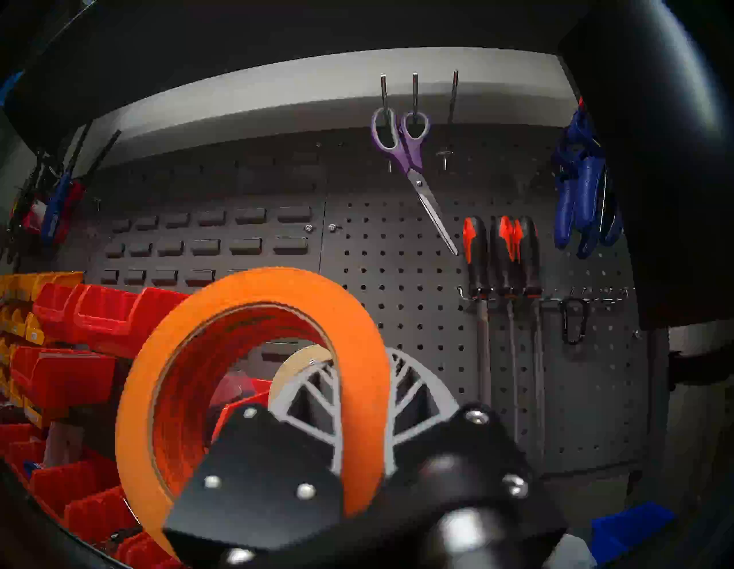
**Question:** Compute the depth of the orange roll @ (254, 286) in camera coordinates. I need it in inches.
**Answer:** about 5.0 inches

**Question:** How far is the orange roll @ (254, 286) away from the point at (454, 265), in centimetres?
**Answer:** about 29.8 centimetres

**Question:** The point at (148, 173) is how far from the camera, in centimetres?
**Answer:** about 49.0 centimetres

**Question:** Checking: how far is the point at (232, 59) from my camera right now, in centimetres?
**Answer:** about 48.5 centimetres

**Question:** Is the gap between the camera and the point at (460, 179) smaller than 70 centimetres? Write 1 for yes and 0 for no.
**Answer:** 1

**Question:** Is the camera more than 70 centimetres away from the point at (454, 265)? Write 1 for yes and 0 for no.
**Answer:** 0

